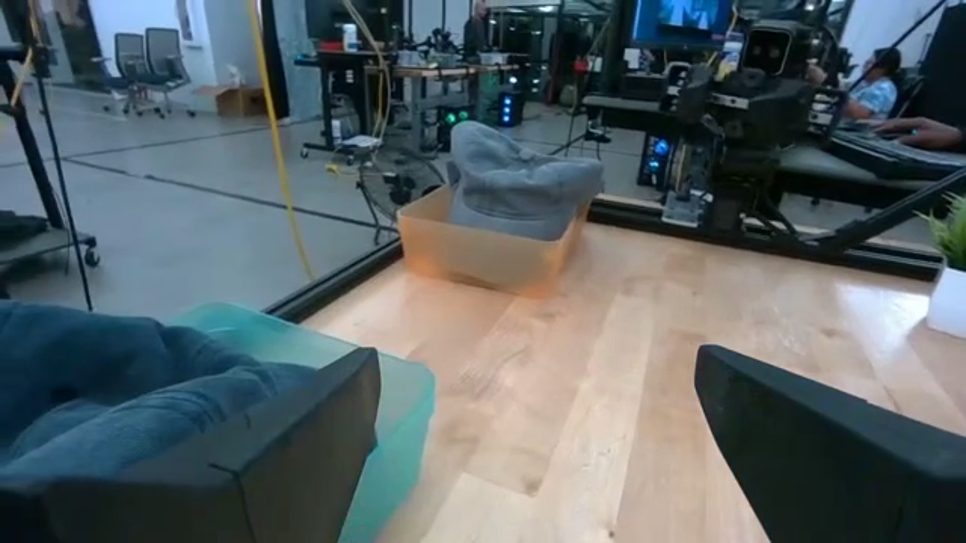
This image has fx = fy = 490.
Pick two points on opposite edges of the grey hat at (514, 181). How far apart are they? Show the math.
Real span ≈ 17.4 cm
Edges: (449, 170), (592, 196)
Span in the image = √((592 - 449)² + (196 - 170)²) = 145 px
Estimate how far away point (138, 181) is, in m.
3.715
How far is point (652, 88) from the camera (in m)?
1.118
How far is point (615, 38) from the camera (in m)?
1.092
